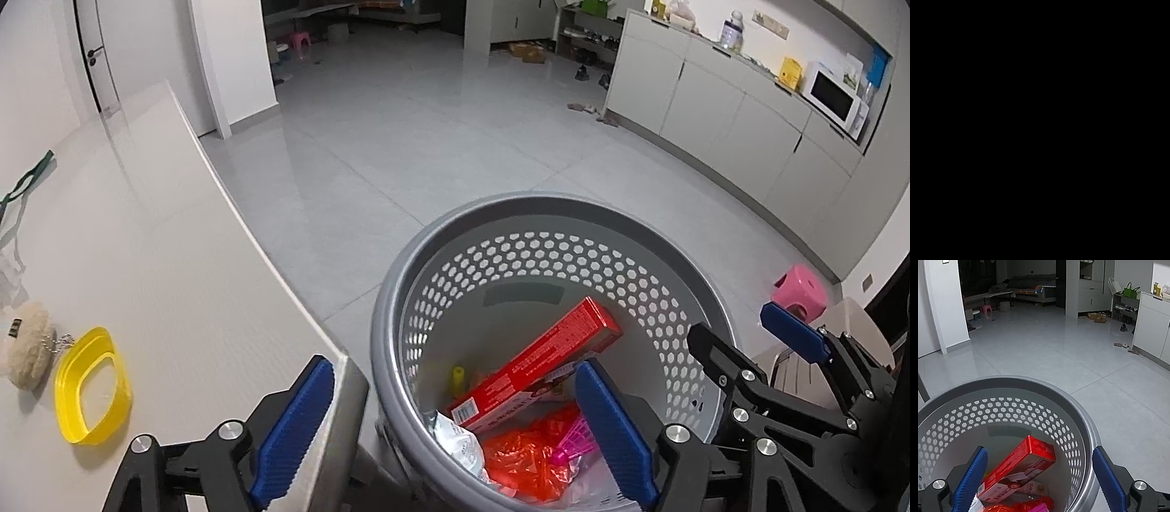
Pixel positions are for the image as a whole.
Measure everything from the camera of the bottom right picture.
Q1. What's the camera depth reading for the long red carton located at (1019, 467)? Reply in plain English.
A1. Roughly 25 centimetres from the viewpoint.

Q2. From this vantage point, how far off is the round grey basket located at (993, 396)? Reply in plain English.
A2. Around 29 centimetres.

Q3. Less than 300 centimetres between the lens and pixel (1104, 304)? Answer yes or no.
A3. no

